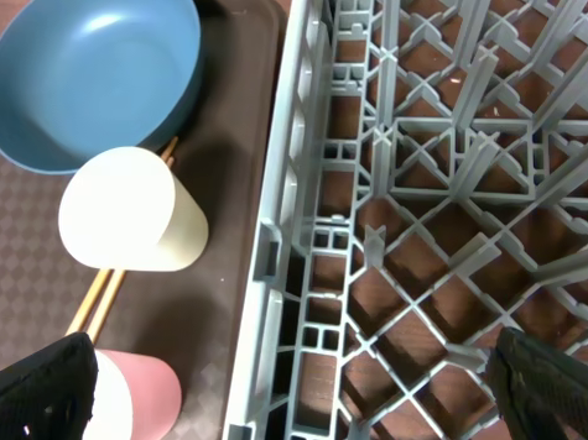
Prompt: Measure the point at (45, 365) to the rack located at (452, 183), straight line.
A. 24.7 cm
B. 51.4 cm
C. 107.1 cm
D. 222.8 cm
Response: A.

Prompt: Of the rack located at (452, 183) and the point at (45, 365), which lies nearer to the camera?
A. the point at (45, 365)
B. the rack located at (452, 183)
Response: A.

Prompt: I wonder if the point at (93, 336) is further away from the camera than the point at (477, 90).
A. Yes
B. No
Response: A.

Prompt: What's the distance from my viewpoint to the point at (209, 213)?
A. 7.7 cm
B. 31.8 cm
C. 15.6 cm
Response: B.

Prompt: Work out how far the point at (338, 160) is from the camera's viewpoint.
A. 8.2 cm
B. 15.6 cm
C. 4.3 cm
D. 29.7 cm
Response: D.

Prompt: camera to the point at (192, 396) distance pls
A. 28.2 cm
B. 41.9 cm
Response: A.

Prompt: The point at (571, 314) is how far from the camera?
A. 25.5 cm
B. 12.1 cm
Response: A.

